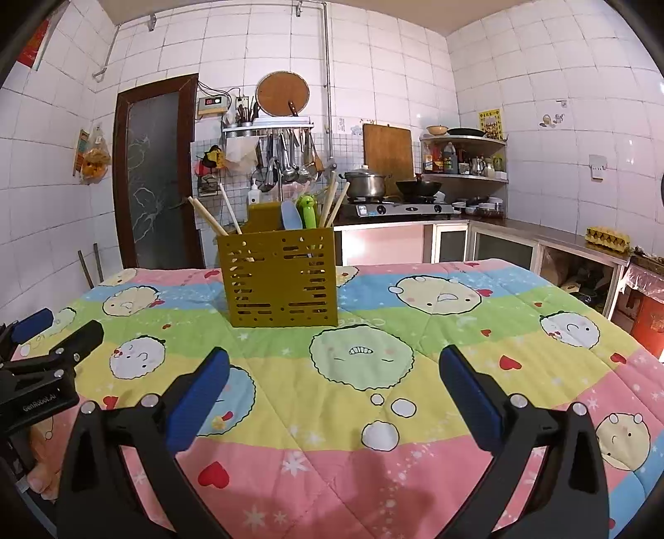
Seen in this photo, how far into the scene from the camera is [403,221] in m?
1.33

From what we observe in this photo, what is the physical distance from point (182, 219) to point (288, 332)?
5.074ft

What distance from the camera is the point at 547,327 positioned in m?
0.24

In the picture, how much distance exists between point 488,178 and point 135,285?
213.6 cm

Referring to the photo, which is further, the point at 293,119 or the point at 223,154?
the point at 293,119

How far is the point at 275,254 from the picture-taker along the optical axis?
31.1 centimetres

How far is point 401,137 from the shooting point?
177.4 centimetres

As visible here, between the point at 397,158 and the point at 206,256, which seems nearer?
the point at 206,256

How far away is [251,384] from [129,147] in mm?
1885

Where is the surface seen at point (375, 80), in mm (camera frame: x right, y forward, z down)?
(334, 1581, -1516)

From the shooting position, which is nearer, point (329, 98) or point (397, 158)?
point (329, 98)

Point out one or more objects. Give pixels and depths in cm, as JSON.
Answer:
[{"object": "green-handled utensil", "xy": [308, 212], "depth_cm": 35.1}]

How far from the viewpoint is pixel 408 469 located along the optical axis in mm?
131

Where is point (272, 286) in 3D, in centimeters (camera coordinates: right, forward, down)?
(-7.7, 32.1, 1.8)

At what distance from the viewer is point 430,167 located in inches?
73.19

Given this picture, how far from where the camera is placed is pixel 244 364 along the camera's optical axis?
0.830 feet

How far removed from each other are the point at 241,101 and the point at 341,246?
1.17 metres

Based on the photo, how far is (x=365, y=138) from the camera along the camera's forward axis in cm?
168.5
